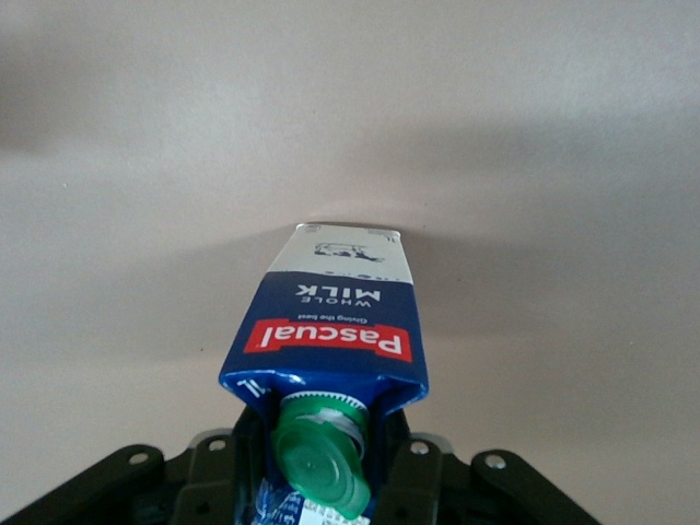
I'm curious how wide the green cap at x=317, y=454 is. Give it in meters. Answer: 0.026 m or so.
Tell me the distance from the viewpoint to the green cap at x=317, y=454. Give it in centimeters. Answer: That's 12.7 cm.
